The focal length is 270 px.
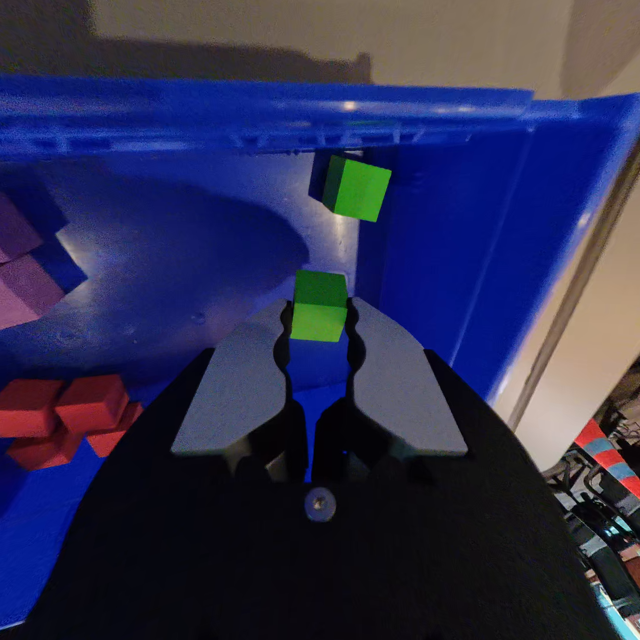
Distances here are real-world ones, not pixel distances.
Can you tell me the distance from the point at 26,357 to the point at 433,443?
0.23 m

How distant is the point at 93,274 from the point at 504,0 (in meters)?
0.25

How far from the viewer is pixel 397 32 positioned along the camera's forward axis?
4.93 inches

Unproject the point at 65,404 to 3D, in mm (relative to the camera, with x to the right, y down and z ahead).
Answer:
(-154, 51, 162)

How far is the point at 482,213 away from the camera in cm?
11.1

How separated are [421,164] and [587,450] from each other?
1980 millimetres

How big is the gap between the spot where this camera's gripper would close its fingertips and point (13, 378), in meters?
0.20

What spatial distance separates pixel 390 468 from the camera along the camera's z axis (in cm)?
5.9

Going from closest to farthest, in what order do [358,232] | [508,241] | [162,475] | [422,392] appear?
1. [162,475]
2. [422,392]
3. [508,241]
4. [358,232]

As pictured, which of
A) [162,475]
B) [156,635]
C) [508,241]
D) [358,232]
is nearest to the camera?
[156,635]

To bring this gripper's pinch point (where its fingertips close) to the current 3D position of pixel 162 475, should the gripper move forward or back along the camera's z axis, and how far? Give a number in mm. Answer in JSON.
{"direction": "back", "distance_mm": 87}

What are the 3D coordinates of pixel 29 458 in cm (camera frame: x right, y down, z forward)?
(-18.9, 9.0, 17.5)

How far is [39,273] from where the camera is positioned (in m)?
0.14

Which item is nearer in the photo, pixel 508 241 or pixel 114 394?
pixel 508 241

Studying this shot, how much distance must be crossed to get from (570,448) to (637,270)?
3.50m

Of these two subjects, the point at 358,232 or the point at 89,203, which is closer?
the point at 89,203

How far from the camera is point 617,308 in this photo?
290 mm

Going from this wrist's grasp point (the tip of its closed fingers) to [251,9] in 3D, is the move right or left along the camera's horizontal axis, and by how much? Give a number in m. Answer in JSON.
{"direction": "left", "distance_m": 0.028}

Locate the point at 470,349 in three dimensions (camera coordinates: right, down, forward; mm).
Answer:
(74, 14, 131)

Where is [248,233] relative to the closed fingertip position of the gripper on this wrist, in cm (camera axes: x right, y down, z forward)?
(-4.1, -4.2, 1.2)

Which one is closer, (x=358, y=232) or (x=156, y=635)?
(x=156, y=635)

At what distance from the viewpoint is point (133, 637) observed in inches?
1.43

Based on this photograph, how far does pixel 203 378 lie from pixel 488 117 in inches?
3.99

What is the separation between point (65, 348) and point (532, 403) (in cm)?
50.2

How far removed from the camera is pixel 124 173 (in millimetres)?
128

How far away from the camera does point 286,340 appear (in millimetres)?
103

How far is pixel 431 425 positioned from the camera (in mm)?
69
